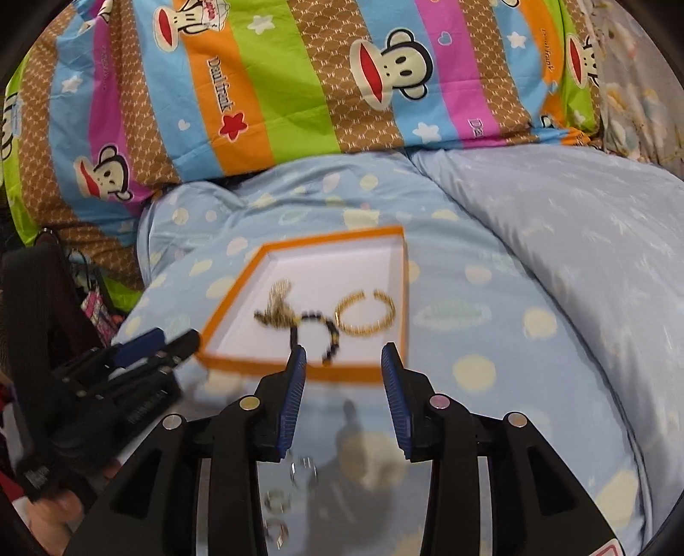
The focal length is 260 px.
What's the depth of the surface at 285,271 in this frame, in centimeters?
35.9 centimeters
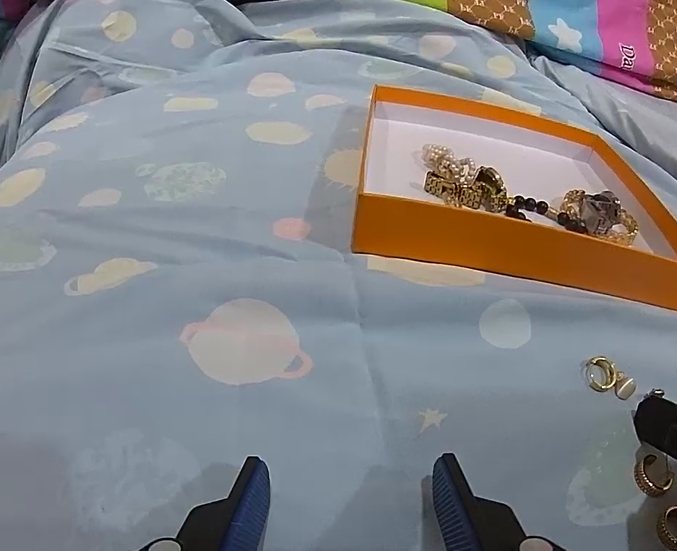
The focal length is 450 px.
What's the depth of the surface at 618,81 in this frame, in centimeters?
61.4 centimeters
